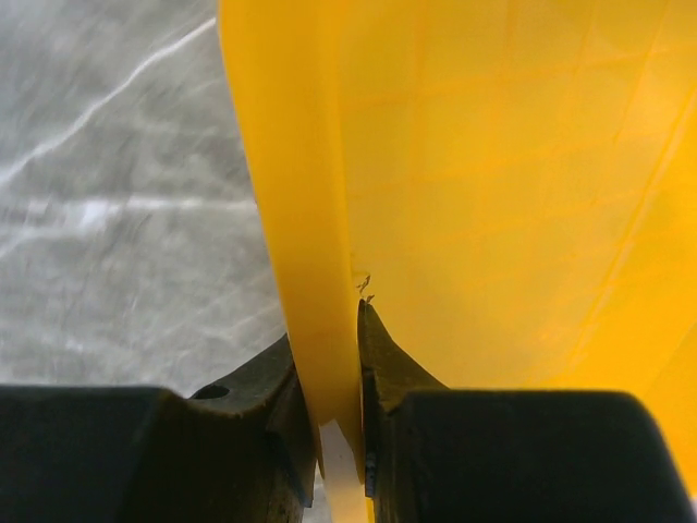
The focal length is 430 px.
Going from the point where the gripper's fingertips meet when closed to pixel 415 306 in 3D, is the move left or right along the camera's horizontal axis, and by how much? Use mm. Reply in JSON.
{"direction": "right", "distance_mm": 32}

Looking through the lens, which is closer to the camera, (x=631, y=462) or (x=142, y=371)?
(x=631, y=462)

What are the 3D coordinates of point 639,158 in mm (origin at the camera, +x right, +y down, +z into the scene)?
(127, -45, 191)

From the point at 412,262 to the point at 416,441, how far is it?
15.2 cm

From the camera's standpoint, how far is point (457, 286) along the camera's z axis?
0.657 ft

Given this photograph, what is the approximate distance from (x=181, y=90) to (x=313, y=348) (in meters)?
0.119

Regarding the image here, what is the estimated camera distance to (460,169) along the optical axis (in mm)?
164

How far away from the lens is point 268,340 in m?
0.217

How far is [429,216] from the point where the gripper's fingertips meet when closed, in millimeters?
54

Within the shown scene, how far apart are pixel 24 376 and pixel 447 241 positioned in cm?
18.9

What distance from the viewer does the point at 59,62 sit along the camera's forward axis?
0.139m

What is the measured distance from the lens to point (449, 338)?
220mm

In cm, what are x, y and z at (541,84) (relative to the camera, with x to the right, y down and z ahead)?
(6.7, -6.4, 15.5)

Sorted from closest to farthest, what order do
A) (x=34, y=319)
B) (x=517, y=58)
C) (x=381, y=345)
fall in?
(x=381, y=345) → (x=517, y=58) → (x=34, y=319)

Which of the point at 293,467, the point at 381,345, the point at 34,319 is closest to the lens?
the point at 293,467

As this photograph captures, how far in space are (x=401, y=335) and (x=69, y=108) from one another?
0.160 m

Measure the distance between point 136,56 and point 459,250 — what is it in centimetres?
14.4

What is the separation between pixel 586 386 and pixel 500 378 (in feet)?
0.259

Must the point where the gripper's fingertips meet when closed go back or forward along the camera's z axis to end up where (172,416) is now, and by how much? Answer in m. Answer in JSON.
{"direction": "back", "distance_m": 0.113}

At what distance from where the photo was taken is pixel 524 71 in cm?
14.9

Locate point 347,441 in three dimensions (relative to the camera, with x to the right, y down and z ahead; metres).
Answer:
(-0.002, 0.042, 0.099)

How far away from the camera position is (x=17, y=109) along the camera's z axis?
0.141 metres

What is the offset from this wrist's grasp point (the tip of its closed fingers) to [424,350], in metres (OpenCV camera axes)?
(0.040, 0.028, 0.070)

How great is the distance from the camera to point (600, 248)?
0.716ft

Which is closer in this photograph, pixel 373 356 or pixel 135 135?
pixel 373 356

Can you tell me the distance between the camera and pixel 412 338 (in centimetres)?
21.0
